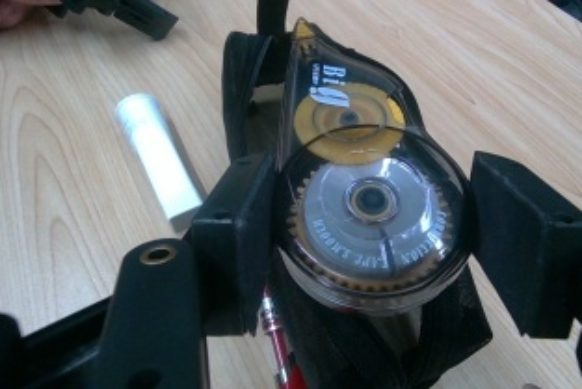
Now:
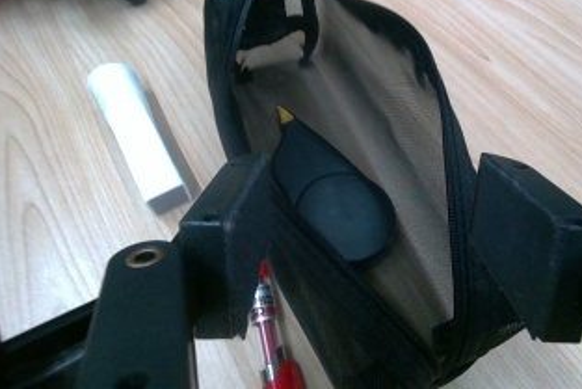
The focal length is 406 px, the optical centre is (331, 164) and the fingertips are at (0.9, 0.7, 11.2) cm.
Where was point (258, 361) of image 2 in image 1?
[268, 367]
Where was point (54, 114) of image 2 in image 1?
[80, 137]
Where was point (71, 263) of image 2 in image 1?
[96, 274]
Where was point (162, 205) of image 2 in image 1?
[181, 224]
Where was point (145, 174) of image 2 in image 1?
[166, 193]
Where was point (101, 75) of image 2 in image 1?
[128, 104]
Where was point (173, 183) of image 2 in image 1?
[192, 203]
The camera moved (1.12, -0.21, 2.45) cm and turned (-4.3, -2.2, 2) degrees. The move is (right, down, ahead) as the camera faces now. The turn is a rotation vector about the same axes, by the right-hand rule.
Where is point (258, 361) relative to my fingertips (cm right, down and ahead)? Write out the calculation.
Same point in image 1: (268, 367)
Lens distortion: small
Corrected for the turn = (268, 367) rotated by (4.3, 2.2, -2) degrees = (292, 331)
Shift in x = 292 - 258 = 34 px
Pixels from centre = 292 - 331 = -39 px
Depth = (focal length · move right - pixels from centre · move ahead) / shift = (406 · 1.12 - (-39) · 2.45) / 34 = (454.72 - (-95.55)) / 34 = 550.27 / 34 = 16.2 cm
Right of the camera = (x - centre x) · depth / focal length = (258 - 331) · 16.2 / 406 = -2.9 cm
Down from the camera = (y - centre y) · depth / focal length = (361 - 164) · 16.2 / 406 = 7.9 cm
Offset = (right, down, depth) - fingertips = (-2.9, 7.9, 16.2) - (0.9, 0.7, 11.2) = (-3.8, 7.2, 5.0) cm
Between the fingers? no
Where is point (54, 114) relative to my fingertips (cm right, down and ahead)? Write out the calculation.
Same point in image 1: (80, 137)
Lens distortion: small
Corrected for the turn = (80, 137) rotated by (4.3, 2.2, -2) degrees = (98, 116)
Shift in x = 98 - 54 = 44 px
Pixels from centre = 98 - 331 = -233 px
Depth = (focal length · move right - pixels from centre · move ahead) / shift = (406 · 1.12 - (-233) · 2.45) / 44 = (454.72 - (-570.85)) / 44 = 1025.57 / 44 = 23.3 cm
Right of the camera ≈ -16.1 cm
Down from the camera ≈ -2.9 cm
Offset = (right, down, depth) - fingertips = (-16.1, -2.9, 23.3) - (0.9, 0.7, 11.2) = (-17.0, -3.6, 12.1) cm
Between the fingers? no
